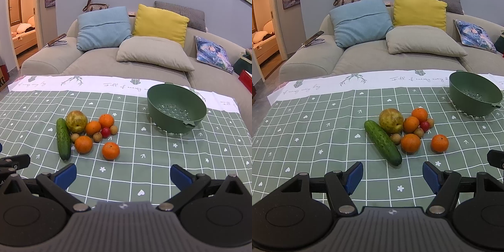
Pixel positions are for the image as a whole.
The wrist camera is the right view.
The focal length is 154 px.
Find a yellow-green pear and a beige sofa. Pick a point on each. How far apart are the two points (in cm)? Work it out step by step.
Yellow-green pear: at (391, 120), depth: about 36.1 cm
Beige sofa: at (412, 58), depth: about 73.2 cm
Difference in the image plane: about 35.6 cm
Depth difference = 73.2 - 36.1 = 37.1 cm
Distance = sqrt(difference in the image plane^2 + depth difference^2) = sqrt(35.6^2 + 37.1^2) = 51.4 cm
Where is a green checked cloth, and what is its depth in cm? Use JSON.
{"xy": [309, 135], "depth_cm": 39.9}
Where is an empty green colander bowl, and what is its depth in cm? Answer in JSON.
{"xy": [475, 93], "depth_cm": 52.6}
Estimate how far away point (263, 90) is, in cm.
145.3
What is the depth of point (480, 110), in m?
0.405
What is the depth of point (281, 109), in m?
0.488
